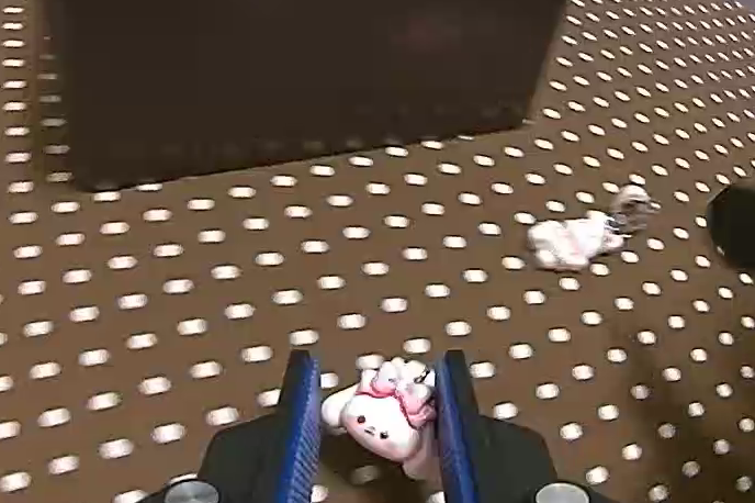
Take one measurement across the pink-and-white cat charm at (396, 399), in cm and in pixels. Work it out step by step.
True size: about 2.0 cm
Endpoints: (367, 450), (418, 362)
Size in the image = sqrt((418 - 367)^2 + (450 - 362)^2) = 102 px
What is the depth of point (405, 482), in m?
0.13
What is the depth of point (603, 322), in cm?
16.7
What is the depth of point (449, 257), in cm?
17.3
